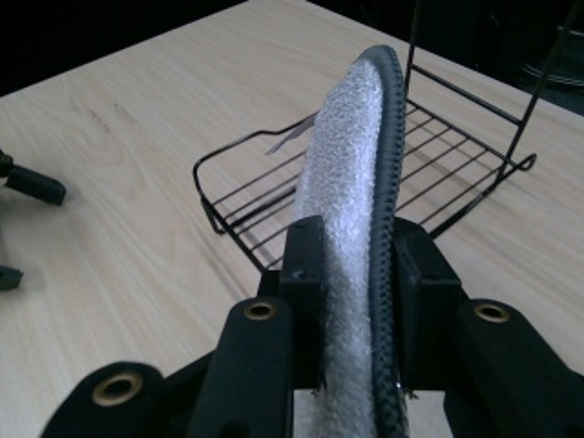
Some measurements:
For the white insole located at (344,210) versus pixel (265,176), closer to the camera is the white insole located at (344,210).
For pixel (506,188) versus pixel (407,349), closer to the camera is pixel (407,349).
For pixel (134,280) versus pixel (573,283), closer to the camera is pixel (573,283).
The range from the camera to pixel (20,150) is 406 mm.
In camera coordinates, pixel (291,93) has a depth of 421 mm.
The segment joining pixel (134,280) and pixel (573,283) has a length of 301 mm.
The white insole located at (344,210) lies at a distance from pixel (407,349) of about 35 mm.
